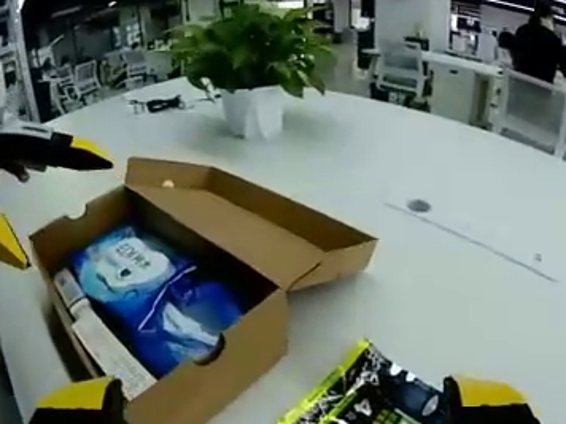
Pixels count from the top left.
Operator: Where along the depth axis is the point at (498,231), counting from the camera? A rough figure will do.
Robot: approximately 45 centimeters
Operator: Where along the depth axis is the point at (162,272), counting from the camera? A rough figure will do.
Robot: approximately 34 centimeters
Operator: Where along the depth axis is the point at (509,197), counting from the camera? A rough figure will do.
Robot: approximately 54 centimeters
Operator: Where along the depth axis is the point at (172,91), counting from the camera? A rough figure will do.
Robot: approximately 142 centimeters
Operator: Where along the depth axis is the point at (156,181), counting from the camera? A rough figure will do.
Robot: approximately 47 centimeters
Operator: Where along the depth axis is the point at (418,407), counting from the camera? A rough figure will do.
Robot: approximately 24 centimeters
